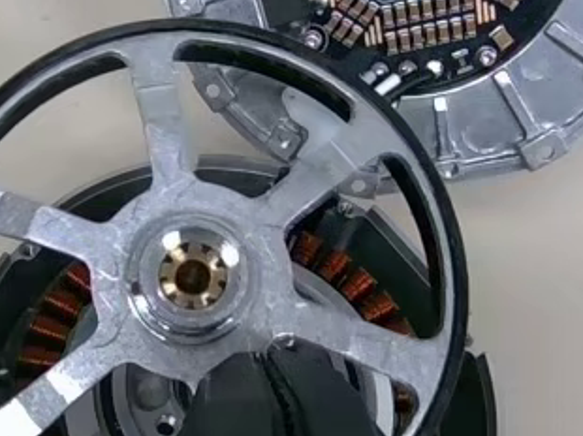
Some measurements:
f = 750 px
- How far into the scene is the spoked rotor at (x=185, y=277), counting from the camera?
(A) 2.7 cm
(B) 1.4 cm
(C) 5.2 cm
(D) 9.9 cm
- (D)
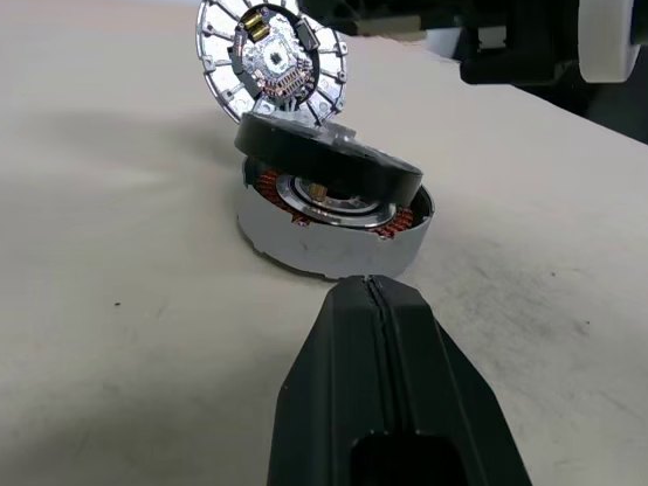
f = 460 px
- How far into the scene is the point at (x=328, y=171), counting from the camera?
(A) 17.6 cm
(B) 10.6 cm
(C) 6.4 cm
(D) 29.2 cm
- (A)
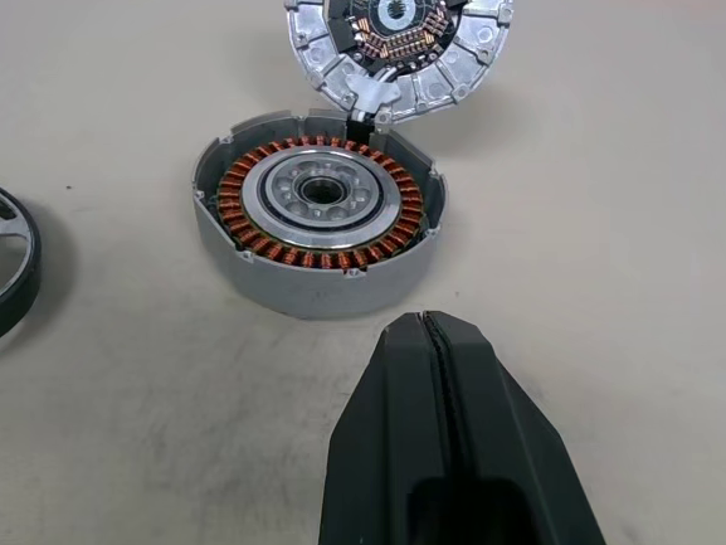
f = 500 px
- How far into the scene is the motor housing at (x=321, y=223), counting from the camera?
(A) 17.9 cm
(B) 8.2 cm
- (A)
